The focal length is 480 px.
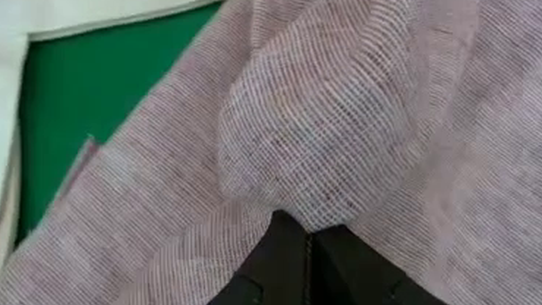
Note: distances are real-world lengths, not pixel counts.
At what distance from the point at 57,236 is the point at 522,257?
0.15 metres

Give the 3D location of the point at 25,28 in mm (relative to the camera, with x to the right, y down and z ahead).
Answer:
(-104, -52, 194)

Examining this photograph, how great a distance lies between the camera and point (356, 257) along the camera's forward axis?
0.08m

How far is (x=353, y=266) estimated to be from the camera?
78mm

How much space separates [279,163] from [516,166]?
0.282 feet

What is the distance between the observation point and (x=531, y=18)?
156mm

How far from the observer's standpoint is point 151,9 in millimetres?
191

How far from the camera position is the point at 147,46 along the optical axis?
191 mm

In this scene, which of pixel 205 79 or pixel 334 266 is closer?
pixel 334 266

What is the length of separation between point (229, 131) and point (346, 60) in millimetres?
30

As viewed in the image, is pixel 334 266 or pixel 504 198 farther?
pixel 504 198

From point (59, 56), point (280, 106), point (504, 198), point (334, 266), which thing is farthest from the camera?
point (59, 56)

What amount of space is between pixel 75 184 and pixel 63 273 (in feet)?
0.11

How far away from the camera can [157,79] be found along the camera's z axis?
18.7 centimetres

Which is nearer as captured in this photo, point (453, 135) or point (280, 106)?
point (280, 106)

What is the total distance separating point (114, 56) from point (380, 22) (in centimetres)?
12.2

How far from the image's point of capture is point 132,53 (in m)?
0.19

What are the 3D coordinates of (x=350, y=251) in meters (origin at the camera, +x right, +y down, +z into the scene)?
(0.014, 0.017, 0.084)

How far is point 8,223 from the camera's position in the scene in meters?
0.18

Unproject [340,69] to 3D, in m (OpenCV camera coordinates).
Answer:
(0.015, -0.018, 0.104)

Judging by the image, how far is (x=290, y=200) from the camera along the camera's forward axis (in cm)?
10.2

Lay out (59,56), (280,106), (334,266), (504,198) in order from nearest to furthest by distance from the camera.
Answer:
(334,266)
(280,106)
(504,198)
(59,56)

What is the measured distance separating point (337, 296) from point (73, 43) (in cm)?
16.8
